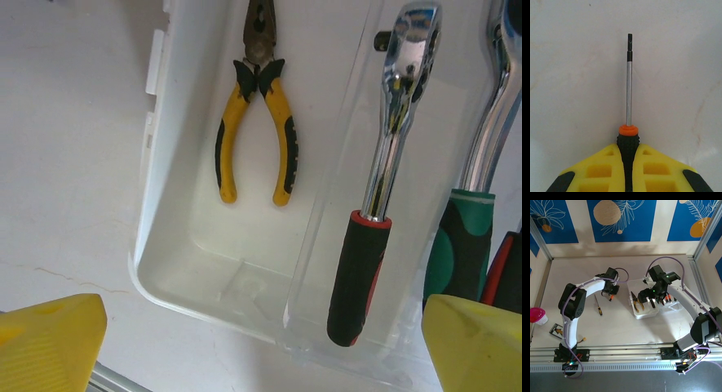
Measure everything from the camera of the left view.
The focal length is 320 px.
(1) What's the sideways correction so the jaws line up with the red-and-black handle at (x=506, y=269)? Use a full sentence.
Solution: The horizontal offset in the image from the tool tip to the red-and-black handle at (x=506, y=269) is 101 mm right.
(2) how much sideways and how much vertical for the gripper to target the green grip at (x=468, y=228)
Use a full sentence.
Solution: Depth aside, aligning with the green grip at (x=468, y=228) needs a move of 84 mm right and 2 mm up.
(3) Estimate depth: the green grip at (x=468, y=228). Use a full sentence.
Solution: The depth of the green grip at (x=468, y=228) is 130 mm.
